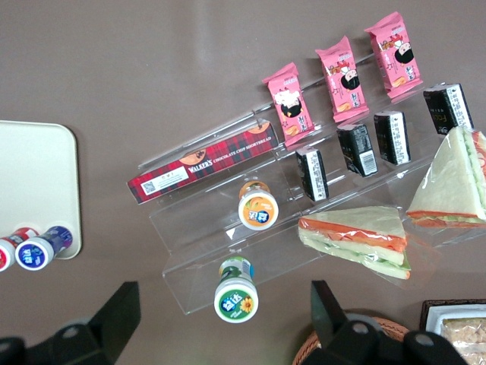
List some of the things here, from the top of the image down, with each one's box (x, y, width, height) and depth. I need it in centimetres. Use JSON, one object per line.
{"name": "pink snack packet", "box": [364, 11, 59, 88], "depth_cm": 45.5}
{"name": "pink snack packet", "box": [315, 36, 54, 86], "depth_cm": 46.1}
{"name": "pink snack packet", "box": [263, 62, 51, 86], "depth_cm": 47.8}
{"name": "small black box", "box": [423, 84, 51, 51], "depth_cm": 40.4}
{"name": "small black box", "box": [374, 111, 37, 54], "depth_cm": 40.6}
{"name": "white plastic tray", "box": [0, 121, 81, 138], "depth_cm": 54.9}
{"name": "red plaid box", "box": [128, 122, 150, 82], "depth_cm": 43.6}
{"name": "small black box", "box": [337, 125, 40, 51], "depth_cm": 40.9}
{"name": "wrapped triangle sandwich", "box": [407, 127, 79, 101], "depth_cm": 35.3}
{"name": "small black box", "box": [296, 147, 33, 55], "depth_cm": 41.4}
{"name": "orange label white bottle", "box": [238, 180, 41, 50], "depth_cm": 39.7}
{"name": "wrapped triangle sandwich", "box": [298, 206, 112, 73], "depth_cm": 34.4}
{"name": "white plastic tray", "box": [425, 303, 61, 32], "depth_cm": 59.1}

